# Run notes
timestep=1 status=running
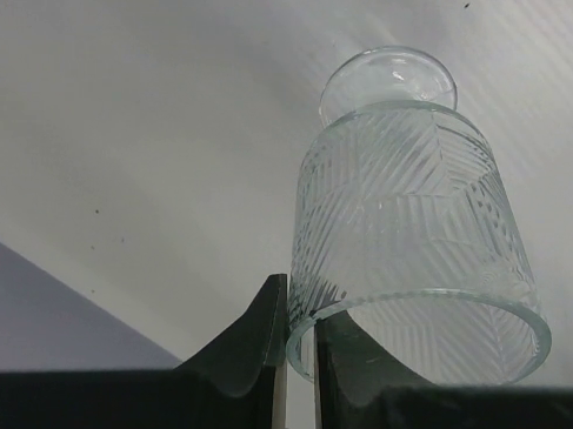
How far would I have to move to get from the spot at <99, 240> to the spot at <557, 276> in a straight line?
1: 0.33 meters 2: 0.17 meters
1: 0.33 meters
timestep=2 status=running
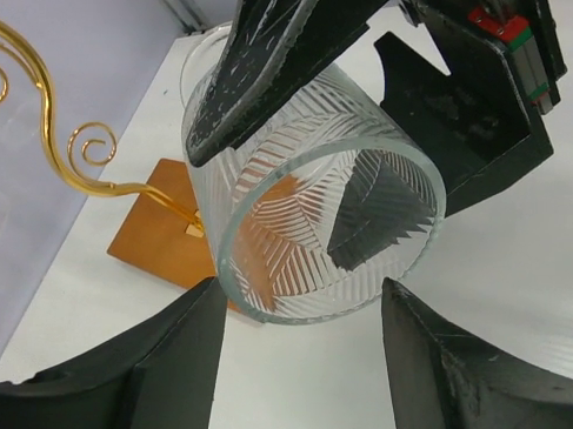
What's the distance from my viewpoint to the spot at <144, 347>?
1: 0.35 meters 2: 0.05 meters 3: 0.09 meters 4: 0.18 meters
3: 0.09 meters
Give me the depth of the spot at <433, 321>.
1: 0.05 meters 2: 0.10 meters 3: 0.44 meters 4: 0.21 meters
2: 0.10 meters
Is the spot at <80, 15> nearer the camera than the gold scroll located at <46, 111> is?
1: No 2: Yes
1: No
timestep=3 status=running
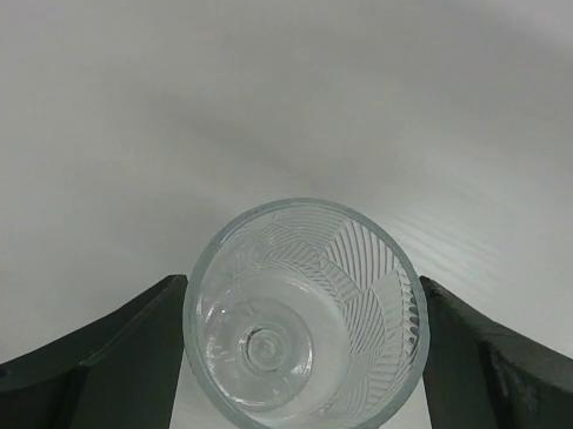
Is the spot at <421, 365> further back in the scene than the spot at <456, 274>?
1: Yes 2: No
2: No
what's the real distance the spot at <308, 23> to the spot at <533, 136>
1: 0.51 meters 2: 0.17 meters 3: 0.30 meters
2: 0.17 meters
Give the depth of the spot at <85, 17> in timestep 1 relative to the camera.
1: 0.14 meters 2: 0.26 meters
2: 0.26 meters
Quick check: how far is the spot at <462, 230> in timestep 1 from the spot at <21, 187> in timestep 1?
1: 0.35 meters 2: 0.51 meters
1: 0.35 meters
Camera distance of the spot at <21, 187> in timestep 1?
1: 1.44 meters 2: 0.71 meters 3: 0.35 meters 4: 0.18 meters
3: 0.35 meters
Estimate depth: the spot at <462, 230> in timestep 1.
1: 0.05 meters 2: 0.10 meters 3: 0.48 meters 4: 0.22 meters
2: 0.10 meters
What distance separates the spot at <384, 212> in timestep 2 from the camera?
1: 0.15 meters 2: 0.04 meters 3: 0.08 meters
1: 0.15 meters
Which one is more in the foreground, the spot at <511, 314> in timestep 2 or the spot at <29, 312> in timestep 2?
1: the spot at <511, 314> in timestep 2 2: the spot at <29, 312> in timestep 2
1: the spot at <511, 314> in timestep 2
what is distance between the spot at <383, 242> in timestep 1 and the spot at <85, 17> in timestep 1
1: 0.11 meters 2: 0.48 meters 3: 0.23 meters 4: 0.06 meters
3: 0.23 meters
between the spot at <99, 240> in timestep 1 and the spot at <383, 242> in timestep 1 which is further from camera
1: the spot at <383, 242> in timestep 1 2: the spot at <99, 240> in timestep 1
2: the spot at <99, 240> in timestep 1
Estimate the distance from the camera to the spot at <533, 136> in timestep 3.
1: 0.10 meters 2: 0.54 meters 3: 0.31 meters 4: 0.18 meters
3: 0.31 meters
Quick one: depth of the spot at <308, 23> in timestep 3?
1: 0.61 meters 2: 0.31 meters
2: 0.31 meters
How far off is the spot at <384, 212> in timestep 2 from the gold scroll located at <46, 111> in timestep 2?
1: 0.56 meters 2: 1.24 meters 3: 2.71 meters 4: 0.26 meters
4: 0.26 meters
